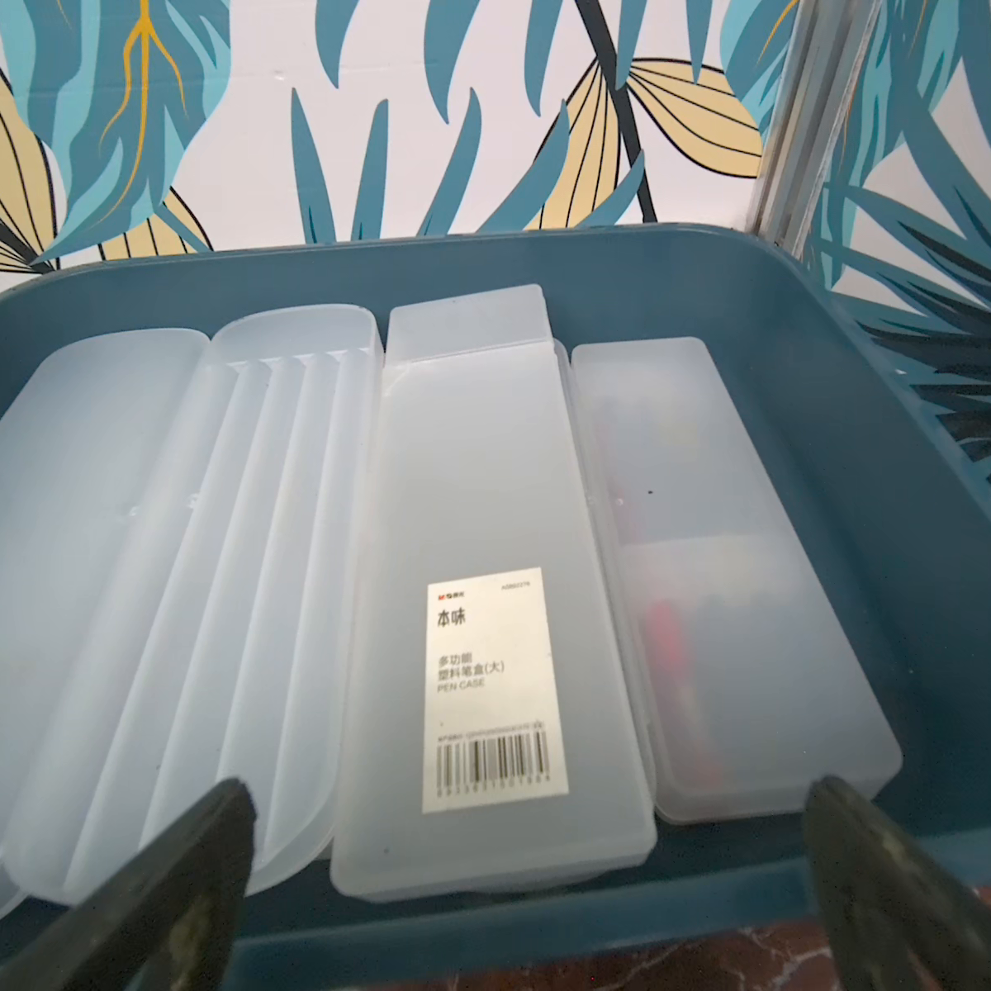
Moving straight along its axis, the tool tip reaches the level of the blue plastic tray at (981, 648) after 5.5 cm.
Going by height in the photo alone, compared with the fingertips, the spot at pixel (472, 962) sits lower.
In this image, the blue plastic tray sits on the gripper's right.
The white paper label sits 4.1 cm from the gripper's fingertips.
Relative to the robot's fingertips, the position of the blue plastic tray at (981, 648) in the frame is higher.
